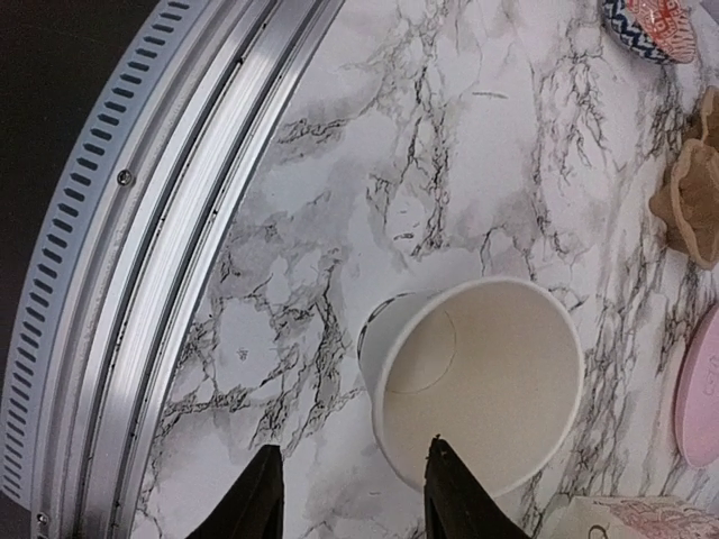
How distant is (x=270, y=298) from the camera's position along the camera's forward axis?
223 millimetres

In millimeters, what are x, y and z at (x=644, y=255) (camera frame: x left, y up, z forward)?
(-255, 10, 270)

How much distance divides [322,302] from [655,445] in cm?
36.4

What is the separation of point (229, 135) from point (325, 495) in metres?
0.240

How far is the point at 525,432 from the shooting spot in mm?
146

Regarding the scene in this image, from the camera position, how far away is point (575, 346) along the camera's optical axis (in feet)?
0.436

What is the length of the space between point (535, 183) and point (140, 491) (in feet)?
1.150

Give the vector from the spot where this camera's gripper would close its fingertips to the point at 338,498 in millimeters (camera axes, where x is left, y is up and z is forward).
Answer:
(9, -103, 135)

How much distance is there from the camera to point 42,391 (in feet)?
0.658

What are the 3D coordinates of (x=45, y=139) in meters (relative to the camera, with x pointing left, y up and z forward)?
(0.212, 0.088, 0.201)

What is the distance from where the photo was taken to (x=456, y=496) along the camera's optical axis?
0.221 ft

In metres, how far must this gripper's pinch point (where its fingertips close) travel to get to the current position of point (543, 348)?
0.100

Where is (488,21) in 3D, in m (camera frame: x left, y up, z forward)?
(-0.107, 0.191, 0.248)

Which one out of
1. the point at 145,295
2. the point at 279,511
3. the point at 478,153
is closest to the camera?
the point at 279,511

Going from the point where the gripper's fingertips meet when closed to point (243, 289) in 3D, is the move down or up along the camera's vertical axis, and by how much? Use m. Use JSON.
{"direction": "up", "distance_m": 0.039}

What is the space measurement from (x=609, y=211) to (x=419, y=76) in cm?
18.4

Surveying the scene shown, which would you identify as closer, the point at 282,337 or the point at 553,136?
the point at 282,337

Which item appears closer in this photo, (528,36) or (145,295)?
(145,295)

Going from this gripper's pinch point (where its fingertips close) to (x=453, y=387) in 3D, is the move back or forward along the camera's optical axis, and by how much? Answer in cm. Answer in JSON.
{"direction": "forward", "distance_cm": 11.7}

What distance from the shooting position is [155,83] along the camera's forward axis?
0.701 ft

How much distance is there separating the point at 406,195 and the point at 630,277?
210mm

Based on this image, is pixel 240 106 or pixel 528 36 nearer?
pixel 240 106

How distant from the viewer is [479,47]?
24.6 centimetres

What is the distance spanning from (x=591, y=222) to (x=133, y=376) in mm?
343

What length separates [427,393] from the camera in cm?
22.4

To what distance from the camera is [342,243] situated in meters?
0.229

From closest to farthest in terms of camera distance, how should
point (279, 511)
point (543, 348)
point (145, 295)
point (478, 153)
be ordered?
1. point (279, 511)
2. point (543, 348)
3. point (145, 295)
4. point (478, 153)
